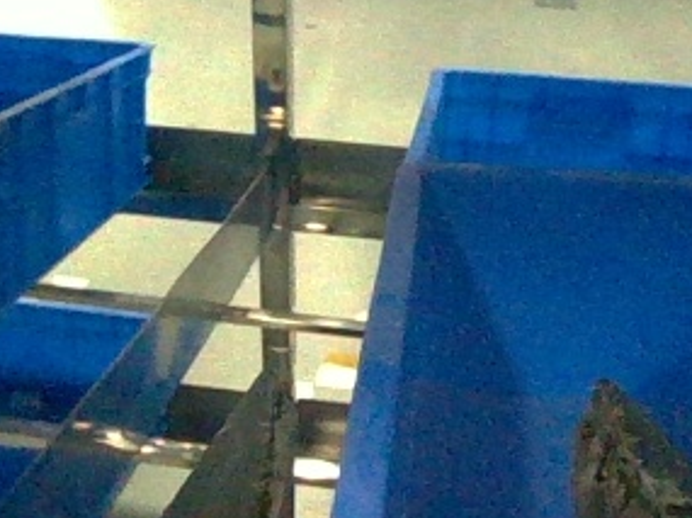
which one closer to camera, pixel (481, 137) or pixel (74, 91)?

pixel (74, 91)

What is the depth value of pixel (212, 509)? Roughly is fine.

8 cm

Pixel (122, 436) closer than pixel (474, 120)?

yes

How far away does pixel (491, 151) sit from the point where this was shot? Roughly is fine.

107 cm

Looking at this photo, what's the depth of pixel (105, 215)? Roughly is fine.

102 cm

